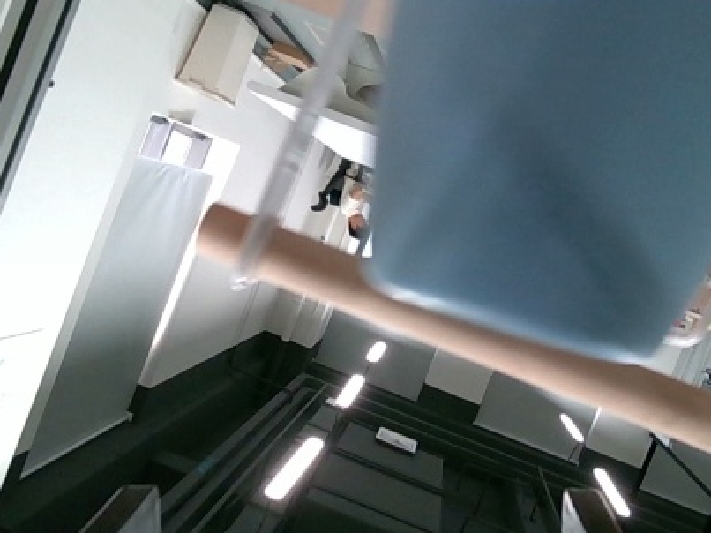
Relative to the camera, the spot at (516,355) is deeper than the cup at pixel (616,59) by 48 mm.
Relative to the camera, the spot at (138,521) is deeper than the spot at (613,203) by 34 mm.
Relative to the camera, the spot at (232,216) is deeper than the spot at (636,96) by 56 mm.
